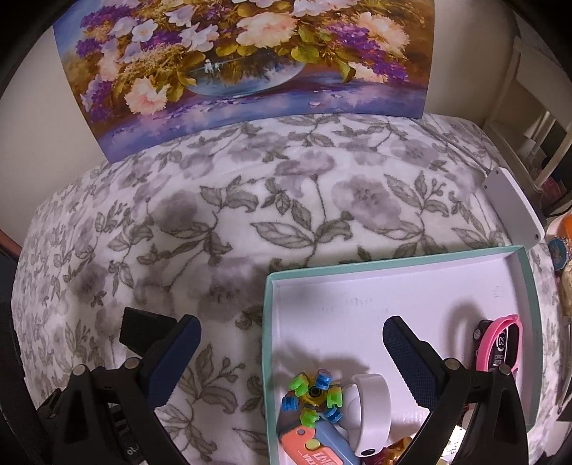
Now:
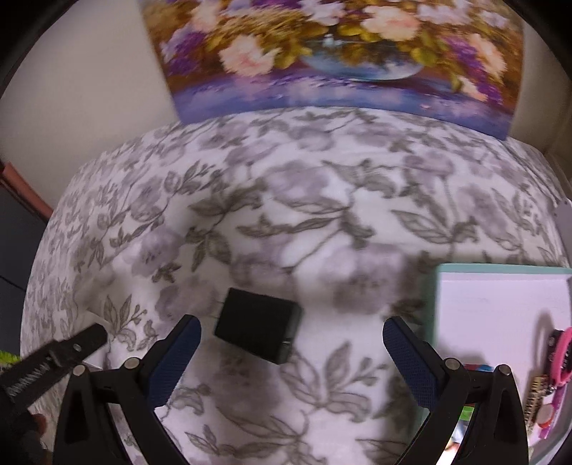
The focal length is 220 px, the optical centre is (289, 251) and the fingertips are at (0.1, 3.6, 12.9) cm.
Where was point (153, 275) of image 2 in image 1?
[91, 301]
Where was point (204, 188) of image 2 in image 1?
[118, 226]
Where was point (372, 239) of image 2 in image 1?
[227, 255]
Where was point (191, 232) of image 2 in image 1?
[111, 265]
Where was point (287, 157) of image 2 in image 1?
[174, 189]
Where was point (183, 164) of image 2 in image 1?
[107, 205]
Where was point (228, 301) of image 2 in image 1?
[124, 318]
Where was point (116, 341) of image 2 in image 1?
[75, 357]
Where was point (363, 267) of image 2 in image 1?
[218, 280]
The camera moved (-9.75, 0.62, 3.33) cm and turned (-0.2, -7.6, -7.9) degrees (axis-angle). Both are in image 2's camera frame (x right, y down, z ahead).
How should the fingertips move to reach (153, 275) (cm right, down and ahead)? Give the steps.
Match in image 1: (91, 301)
Lens distortion: too large to triangulate
Estimated depth ≈ 19.2 cm
Right of the camera ≈ -13.8 cm
Down from the camera ≈ 2.4 cm
Offset = (right, down, depth) - fingertips = (-13.8, 2.4, 19.2) - (0.1, 3.6, 12.9) = (-13.9, -1.2, 6.3) cm
If I closed now, would that point be between the fingertips? no
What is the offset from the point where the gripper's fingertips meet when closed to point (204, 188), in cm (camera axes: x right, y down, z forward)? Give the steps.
Match in image 1: (118, 226)
Lens distortion: too large to triangulate
Estimated depth ≈ 22.7 cm
Right of the camera ≈ -9.6 cm
Down from the camera ≈ -7.1 cm
Offset = (right, down, depth) - fingertips = (-9.6, -7.1, 22.7) - (0.1, 3.6, 12.9) = (-9.7, -10.7, 9.8) cm
If I closed now, would that point be between the fingertips? no
